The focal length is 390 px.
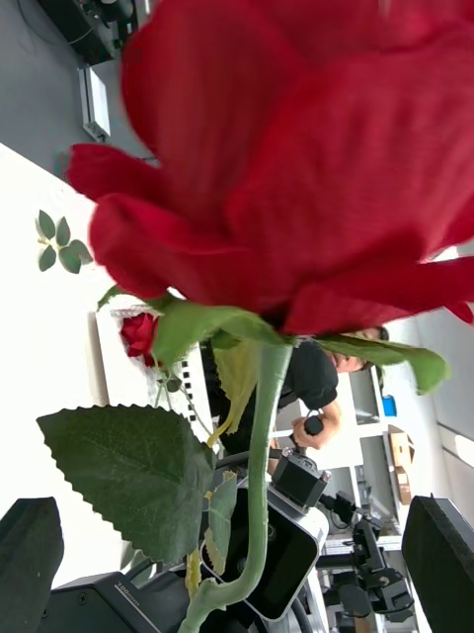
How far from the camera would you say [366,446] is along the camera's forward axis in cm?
467.2

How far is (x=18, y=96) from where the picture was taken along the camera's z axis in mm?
1747

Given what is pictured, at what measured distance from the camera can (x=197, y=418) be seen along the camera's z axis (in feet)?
2.919

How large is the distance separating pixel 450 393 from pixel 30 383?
15.720 feet

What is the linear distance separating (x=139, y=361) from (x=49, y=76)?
1.995 m

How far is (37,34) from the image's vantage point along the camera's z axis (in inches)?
78.15

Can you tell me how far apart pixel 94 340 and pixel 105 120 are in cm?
225.3

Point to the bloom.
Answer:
(296, 148)

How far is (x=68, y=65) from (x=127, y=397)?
2342 mm

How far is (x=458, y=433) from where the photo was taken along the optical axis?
14.065 feet

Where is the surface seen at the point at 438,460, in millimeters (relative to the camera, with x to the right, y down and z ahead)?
(2439, 1718, 4589)

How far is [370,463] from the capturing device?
15.190 feet

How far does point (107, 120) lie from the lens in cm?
246.1

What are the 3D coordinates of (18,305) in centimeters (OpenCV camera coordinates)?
(-28.1, -1.5, 50.0)

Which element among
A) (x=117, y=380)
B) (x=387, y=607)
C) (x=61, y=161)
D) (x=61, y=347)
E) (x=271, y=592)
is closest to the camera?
(x=271, y=592)

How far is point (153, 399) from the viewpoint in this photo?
846 millimetres

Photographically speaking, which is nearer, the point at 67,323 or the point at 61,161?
the point at 67,323

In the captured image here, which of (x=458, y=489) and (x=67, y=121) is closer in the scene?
(x=67, y=121)
